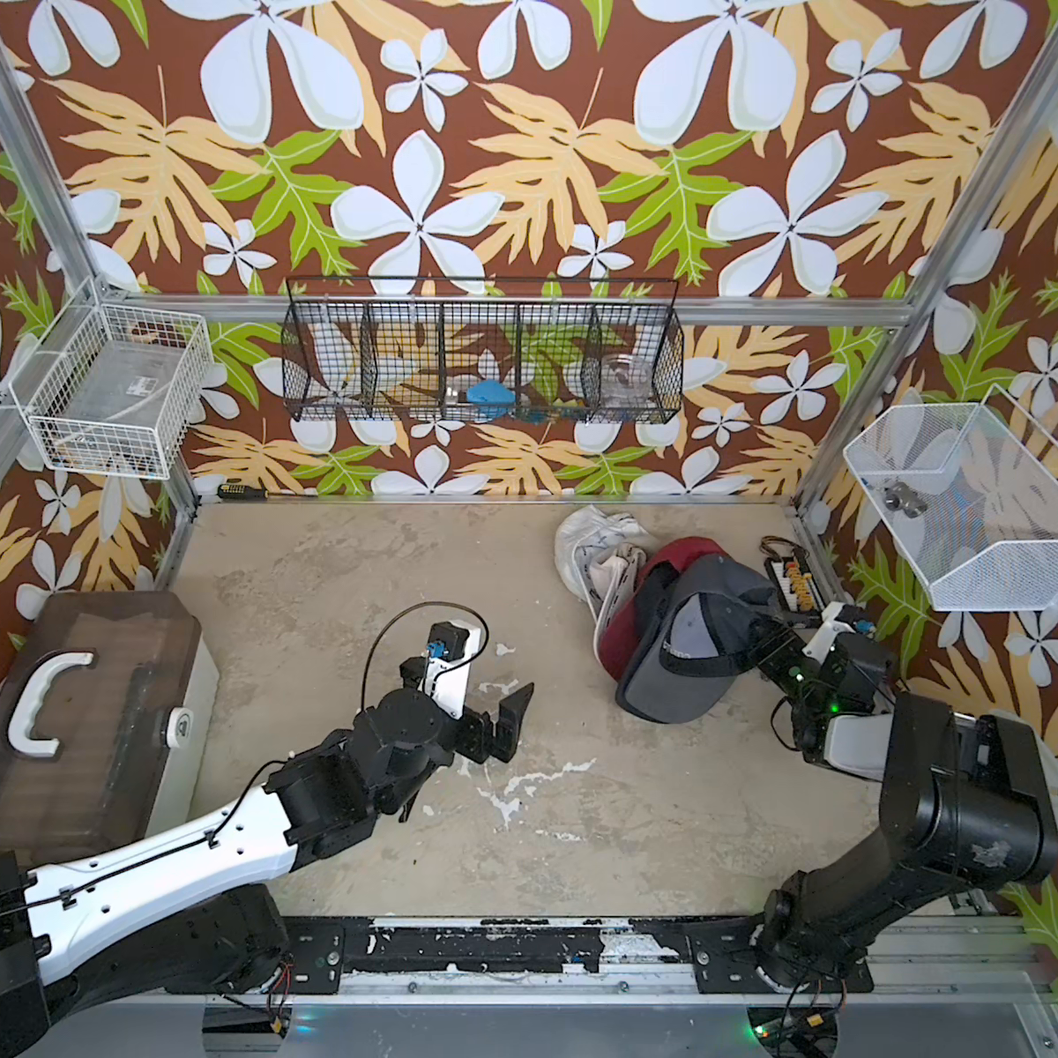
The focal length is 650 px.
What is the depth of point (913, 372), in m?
0.983
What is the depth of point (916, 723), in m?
0.517
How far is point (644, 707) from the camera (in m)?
0.935
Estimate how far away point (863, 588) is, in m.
1.104
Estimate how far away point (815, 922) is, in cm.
63.3
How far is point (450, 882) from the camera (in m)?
0.820
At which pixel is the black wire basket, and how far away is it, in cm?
(408, 348), 98.9 cm
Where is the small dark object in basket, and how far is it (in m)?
(898, 495), 0.865 m
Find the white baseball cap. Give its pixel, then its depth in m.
(596, 548), 1.137 m
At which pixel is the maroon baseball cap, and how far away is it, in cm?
(624, 625), 94.2 cm
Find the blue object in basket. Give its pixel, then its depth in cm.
(489, 396), 96.7 cm
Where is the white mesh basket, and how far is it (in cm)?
(985, 508), 83.3 cm
